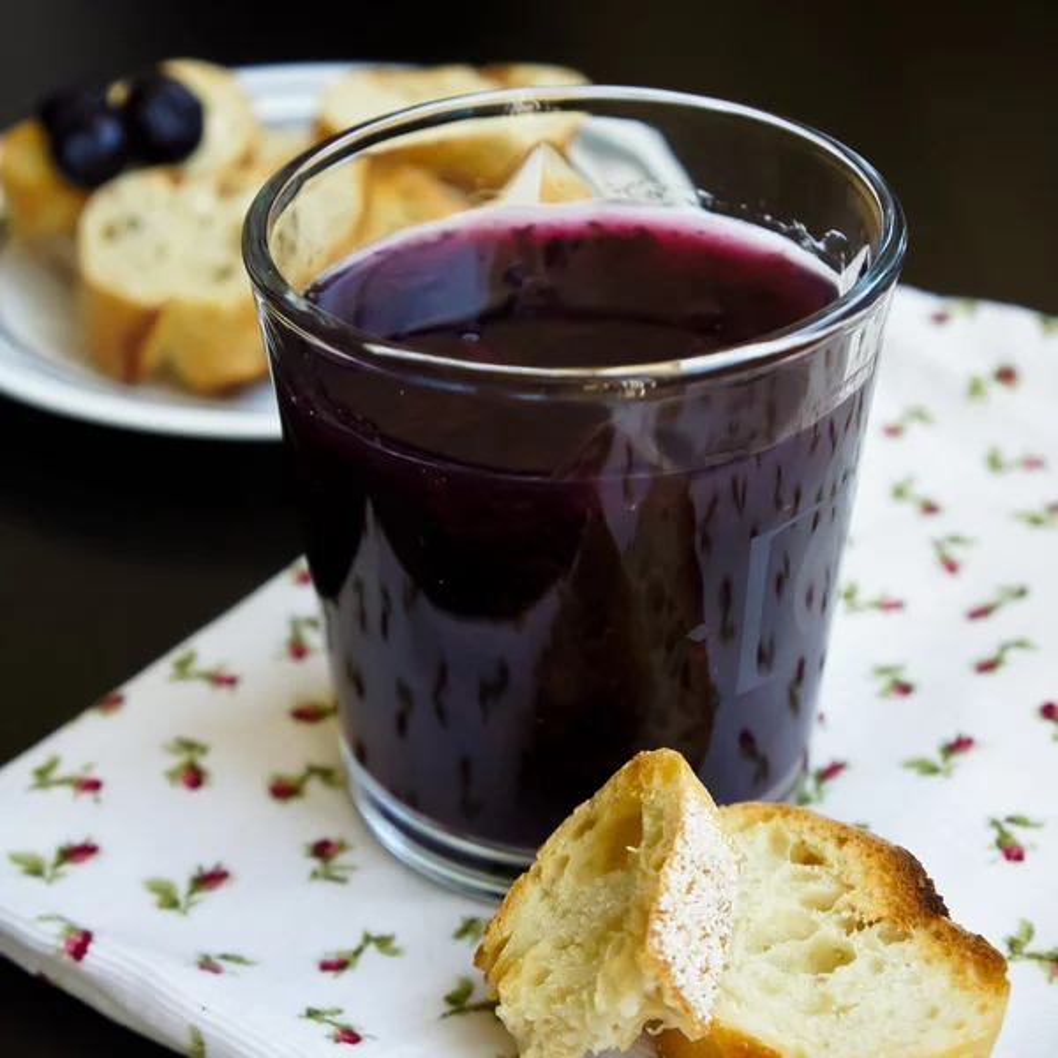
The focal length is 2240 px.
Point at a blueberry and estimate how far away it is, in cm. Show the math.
Pixel: (163, 119)
Edge pixels: (150, 74), (173, 161)
Size in the image = √((173 - 150)² + (161 - 74)²) = 90 px
Actual size ≈ 1.7 cm
Distance = focal length × actual size / size in the image = 2240 × 1.7 / 90 = 42.3 cm
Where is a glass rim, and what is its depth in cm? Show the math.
Pixel: (559, 376)
Edge pixels: (242, 238), (903, 254)
Size in the image = √((903 - 242)² + (254 - 238)²) = 661 px
Actual size ≈ 7.3 cm
Distance = focal length × actual size / size in the image = 2240 × 7.3 / 661 = 24.7 cm
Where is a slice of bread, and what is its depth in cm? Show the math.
Pixel: (187, 274)
Edge pixels: (85, 327), (357, 189)
Size in the image = √((357 - 85)² + (327 - 189)²) = 305 px
Actual size ≈ 5.5 cm
Distance = focal length × actual size / size in the image = 2240 × 5.5 / 305 = 40.4 cm
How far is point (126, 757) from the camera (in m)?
0.305
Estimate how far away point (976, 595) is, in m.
0.331
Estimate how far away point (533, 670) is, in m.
0.261
